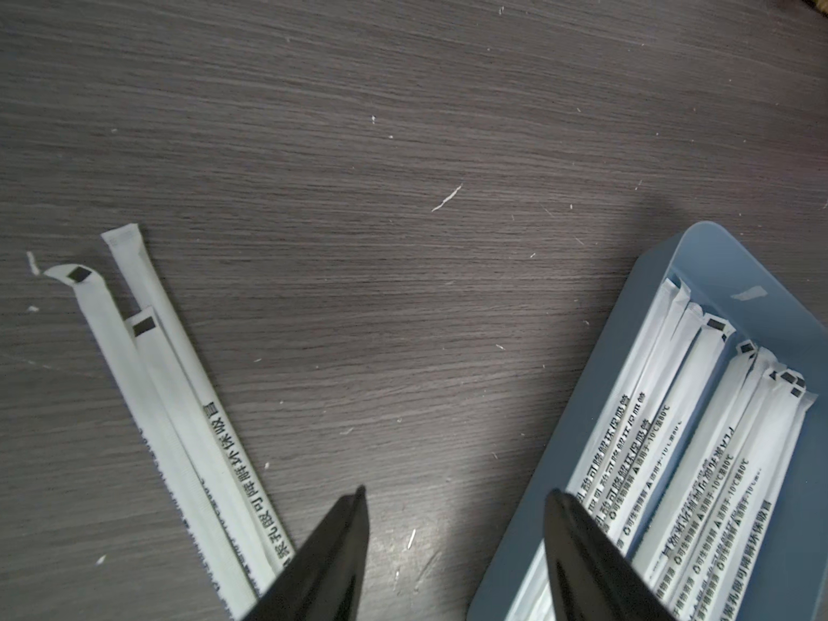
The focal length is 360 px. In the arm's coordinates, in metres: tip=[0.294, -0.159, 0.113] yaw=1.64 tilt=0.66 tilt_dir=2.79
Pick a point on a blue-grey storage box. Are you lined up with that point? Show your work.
Blue-grey storage box: pixel (701, 257)
Spot straight below the gripper: (390, 443)
Error right in the image ≈ 0.183 m
Error up in the image ≈ 0.098 m
Image right, in the arm's axes = (cos(yaw), sin(yaw)) = (cos(1.64), sin(1.64)) = (-0.069, 0.998)
Image up, in the arm's axes = (-sin(yaw), cos(yaw)) = (-0.998, -0.069)
Move = error right · image right + error up · image up = 0.183 · (-0.069, 0.998) + 0.098 · (-0.998, -0.069) = (-0.110, 0.176) m
New position = tip + move = (0.294, -0.159) + (-0.110, 0.176) = (0.184, 0.017) m
Distance to move = √((-0.110)² + 0.176²) = 0.208 m
Lined up (within 0.02 m)? 0.208 ≥ 0.02, so no
